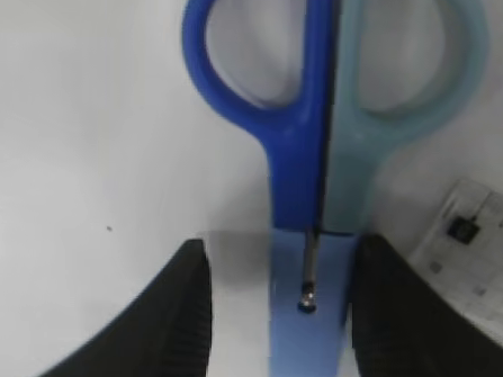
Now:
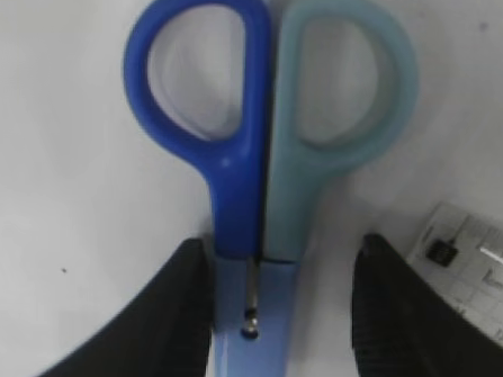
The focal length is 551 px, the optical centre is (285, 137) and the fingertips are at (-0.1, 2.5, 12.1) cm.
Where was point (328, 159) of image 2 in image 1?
[390, 127]
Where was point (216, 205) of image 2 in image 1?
[273, 175]
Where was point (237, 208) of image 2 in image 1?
[296, 179]
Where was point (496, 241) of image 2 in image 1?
out of view
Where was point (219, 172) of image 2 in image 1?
[277, 141]
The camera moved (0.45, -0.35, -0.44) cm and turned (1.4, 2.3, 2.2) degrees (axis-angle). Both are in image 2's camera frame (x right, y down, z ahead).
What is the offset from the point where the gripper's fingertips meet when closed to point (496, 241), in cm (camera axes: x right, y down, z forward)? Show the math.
Same point in image 1: out of view, so can't triangulate
Depth ~ 11.5 cm
Right of the camera = (x - centre x) * depth / focal length = (496 - 285) * 11.5 / 551 = 4.4 cm
Down from the camera = (y - centre y) * depth / focal length = (241 - 137) * 11.5 / 551 = 2.2 cm
Offset = (right, down, depth) - fingertips = (4.4, 2.2, 11.5) - (-0.1, 2.5, 12.1) = (4.5, -0.3, -0.6) cm
Between the fingers? maybe
